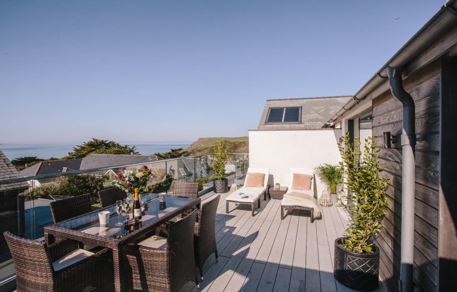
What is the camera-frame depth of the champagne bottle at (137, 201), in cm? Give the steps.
Edge pixels: (136, 187), (137, 219)
True size parallel to the image plane ~ 39.0 cm
Size in the image = sqrt((137 - 136)**2 + (219 - 187)**2) = 32 px
Focal length ~ 220 px
Depth = focal length * true size / size in the image = 220 * 39.0 / 32 = 268.1 cm
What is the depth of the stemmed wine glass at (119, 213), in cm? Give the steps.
Edge pixels: (118, 200), (119, 225)
True size parallel to the image plane ~ 29.0 cm
Size in the image = sqrt((119 - 118)**2 + (225 - 200)**2) = 25 px
Depth = focal length * true size / size in the image = 220 * 29.0 / 25 = 255.2 cm
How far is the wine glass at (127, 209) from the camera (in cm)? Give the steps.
Edge pixels: (125, 198), (127, 220)
True size parallel to the image plane ~ 25.0 cm
Size in the image = sqrt((127 - 125)**2 + (220 - 198)**2) = 22 px
Depth = focal length * true size / size in the image = 220 * 25.0 / 22 = 250.0 cm
